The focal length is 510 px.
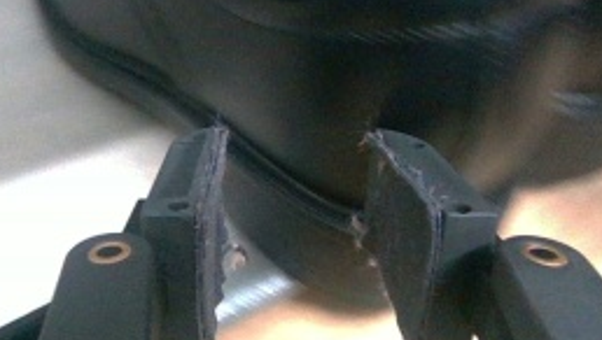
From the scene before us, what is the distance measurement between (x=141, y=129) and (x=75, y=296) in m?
0.141

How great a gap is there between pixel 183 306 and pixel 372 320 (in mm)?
100

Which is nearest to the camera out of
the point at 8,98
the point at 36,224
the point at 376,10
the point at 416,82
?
the point at 376,10

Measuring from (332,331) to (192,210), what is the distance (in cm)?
9.9

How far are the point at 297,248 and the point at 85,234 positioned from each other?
73mm

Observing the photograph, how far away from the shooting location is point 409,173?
86 millimetres

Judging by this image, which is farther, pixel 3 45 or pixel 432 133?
pixel 3 45

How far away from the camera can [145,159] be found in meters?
0.185

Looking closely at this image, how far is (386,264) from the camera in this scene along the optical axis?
0.314ft

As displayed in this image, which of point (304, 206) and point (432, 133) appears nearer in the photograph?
point (432, 133)

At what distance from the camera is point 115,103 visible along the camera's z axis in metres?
0.199

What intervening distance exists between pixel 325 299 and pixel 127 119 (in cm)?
10.2

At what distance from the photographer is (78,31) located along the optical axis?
0.194 m

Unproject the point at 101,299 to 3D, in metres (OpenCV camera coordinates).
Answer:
(-0.025, 0.016, 0.060)

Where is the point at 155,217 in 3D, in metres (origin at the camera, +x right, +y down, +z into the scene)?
(-0.022, 0.007, 0.073)

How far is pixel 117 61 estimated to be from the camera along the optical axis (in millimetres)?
180

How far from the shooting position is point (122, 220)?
16.9 cm

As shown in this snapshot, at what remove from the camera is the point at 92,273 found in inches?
2.55

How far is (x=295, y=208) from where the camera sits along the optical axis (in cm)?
12.6

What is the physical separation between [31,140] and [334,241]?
12.7 centimetres

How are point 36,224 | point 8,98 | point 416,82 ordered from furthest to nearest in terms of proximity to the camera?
1. point 8,98
2. point 36,224
3. point 416,82

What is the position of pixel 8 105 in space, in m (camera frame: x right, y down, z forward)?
(-0.118, -0.026, 0.192)

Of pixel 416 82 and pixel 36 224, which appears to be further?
pixel 36 224
